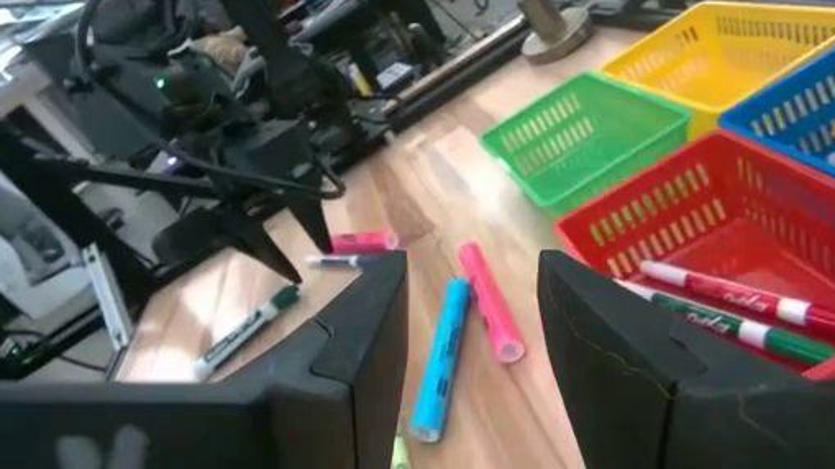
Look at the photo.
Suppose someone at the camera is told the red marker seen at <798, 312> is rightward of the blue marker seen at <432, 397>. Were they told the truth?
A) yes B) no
A) yes
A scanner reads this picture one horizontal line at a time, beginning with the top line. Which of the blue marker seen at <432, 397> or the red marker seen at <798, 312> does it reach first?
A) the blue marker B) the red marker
B) the red marker
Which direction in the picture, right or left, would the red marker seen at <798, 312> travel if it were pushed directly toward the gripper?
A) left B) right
A) left
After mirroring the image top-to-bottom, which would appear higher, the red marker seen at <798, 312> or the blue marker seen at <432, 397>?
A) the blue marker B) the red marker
A) the blue marker
